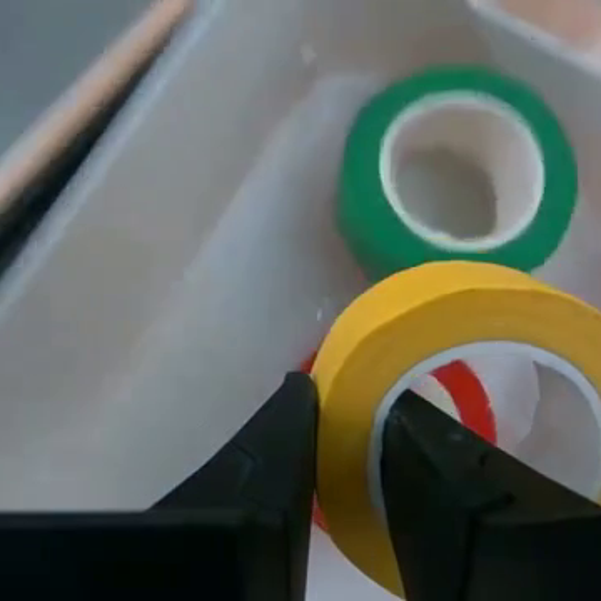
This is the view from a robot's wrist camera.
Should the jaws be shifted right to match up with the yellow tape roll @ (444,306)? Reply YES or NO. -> YES.
